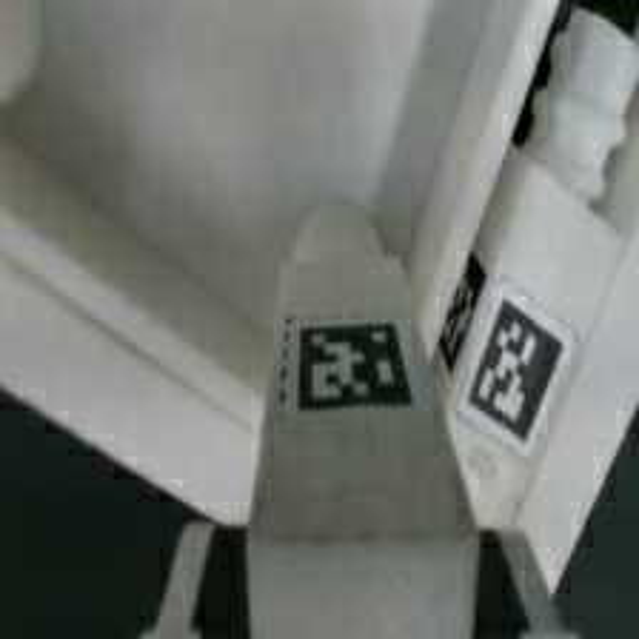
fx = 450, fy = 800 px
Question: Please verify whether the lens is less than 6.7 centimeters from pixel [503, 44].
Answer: nope

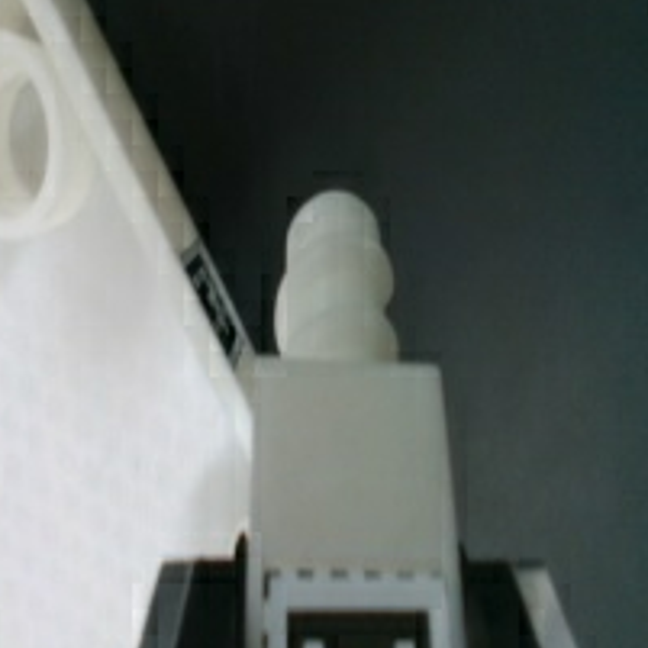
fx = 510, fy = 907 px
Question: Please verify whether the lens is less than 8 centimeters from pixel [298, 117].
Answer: nope

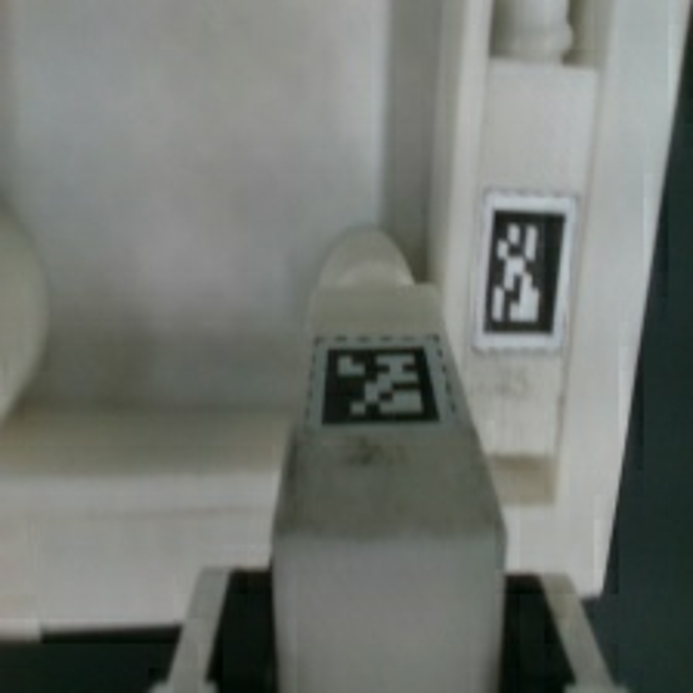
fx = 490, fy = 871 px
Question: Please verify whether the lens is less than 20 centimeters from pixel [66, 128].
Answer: yep

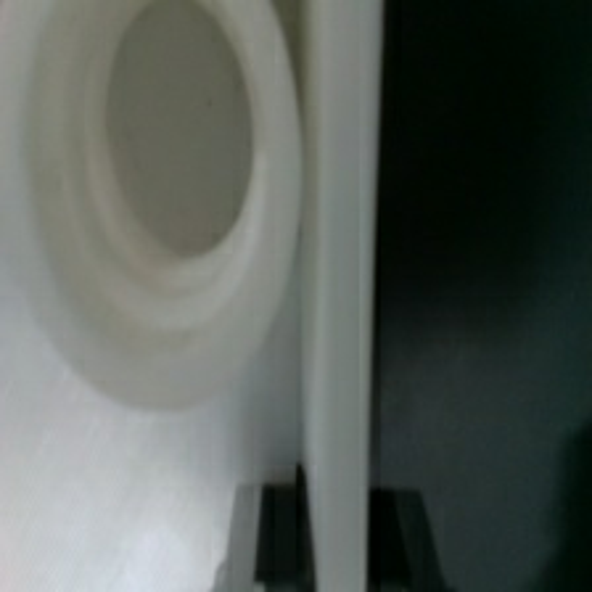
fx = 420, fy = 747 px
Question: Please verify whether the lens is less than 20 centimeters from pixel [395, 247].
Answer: yep

